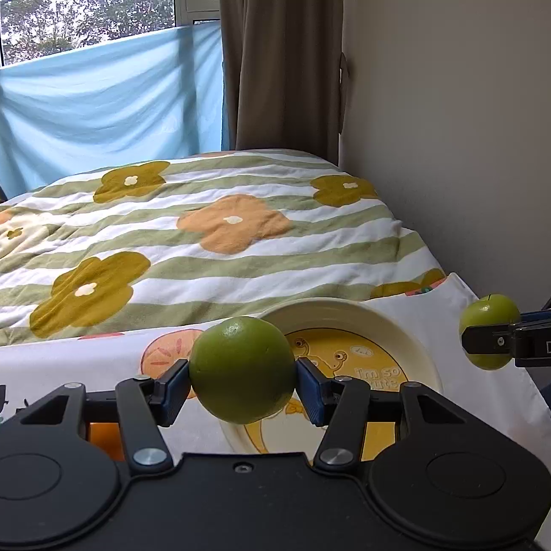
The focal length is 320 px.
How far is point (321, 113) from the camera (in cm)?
123.9
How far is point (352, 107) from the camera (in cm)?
112.0
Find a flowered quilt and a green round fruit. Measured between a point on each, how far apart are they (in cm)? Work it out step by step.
Flowered quilt: at (212, 236), depth ~ 77.2 cm
Green round fruit: at (243, 364), depth ~ 12.5 cm
Offset across the image ~ 18.7 cm
Depth offset = 77.2 - 12.5 = 64.7 cm
Total distance = sqrt(offset across the image**2 + depth offset**2) = sqrt(18.7**2 + 64.7**2) = 67.3 cm
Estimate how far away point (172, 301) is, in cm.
60.4
